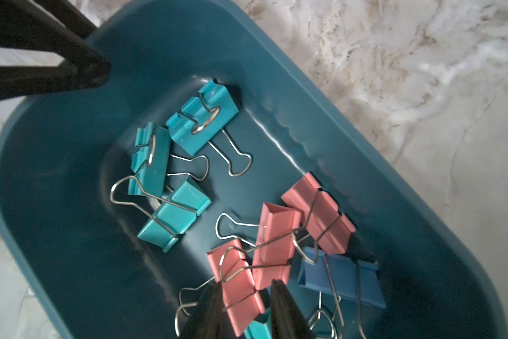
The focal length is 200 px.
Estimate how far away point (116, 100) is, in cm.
13.2
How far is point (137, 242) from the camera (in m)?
0.158
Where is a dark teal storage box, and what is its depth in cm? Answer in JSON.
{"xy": [105, 281], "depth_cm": 12.7}
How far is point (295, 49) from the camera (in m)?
0.167
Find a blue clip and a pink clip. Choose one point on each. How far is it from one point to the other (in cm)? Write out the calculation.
Blue clip: pixel (148, 166), depth ≈ 14.7 cm
Pink clip: pixel (301, 194), depth ≈ 14.1 cm
Offset in the image plane ≈ 11.2 cm
Depth offset = 14.7 - 14.1 = 0.6 cm
Straight-line distance = √(offset in the image plane² + depth offset²) = √(11.2² + 0.6²) = 11.2 cm
